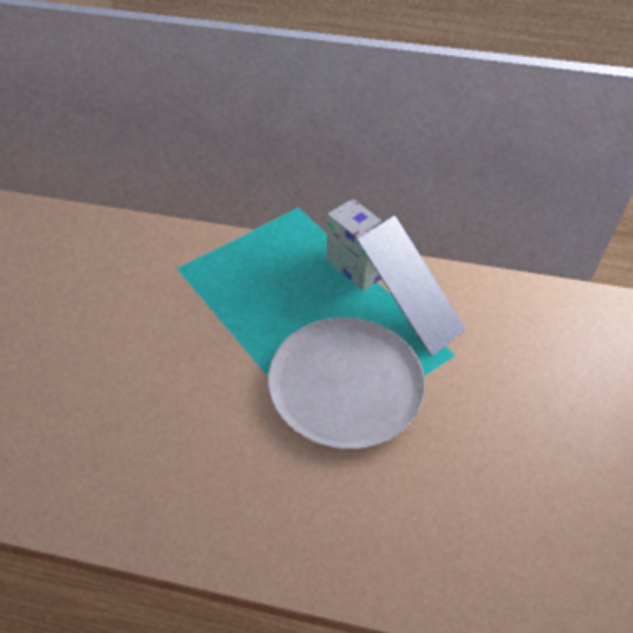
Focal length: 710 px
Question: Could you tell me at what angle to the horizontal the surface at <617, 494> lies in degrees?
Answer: 0 degrees

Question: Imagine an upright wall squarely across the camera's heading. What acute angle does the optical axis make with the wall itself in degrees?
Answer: 39 degrees

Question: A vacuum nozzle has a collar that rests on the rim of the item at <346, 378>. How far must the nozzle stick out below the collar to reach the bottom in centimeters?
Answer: 1.2 cm

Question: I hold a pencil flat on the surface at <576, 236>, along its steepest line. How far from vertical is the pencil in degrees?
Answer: 0 degrees

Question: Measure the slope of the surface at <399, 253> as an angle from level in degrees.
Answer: 33 degrees

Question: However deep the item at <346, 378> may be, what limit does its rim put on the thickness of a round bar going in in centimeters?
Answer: 20.5 cm

